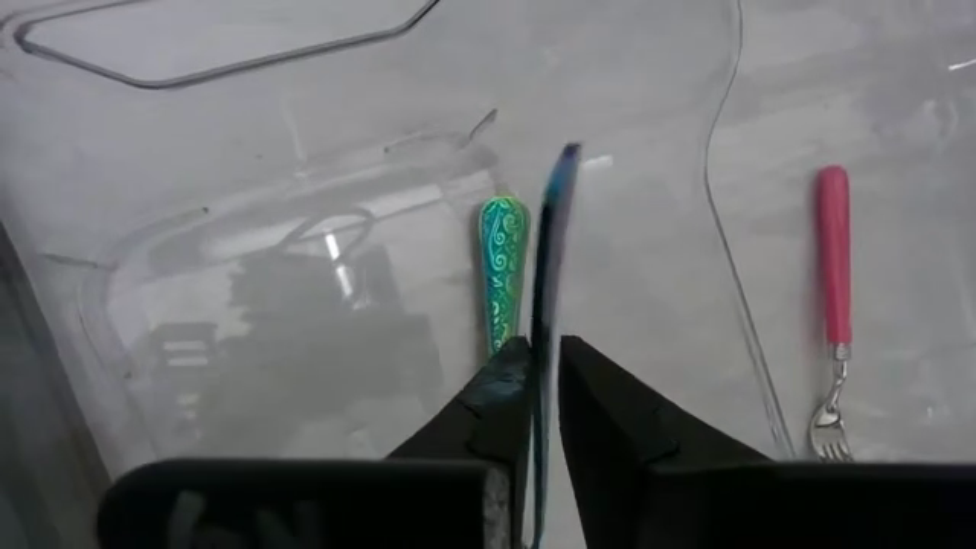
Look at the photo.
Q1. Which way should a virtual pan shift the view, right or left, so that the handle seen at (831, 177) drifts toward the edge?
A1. left

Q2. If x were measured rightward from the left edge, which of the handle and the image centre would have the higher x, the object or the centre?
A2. the object

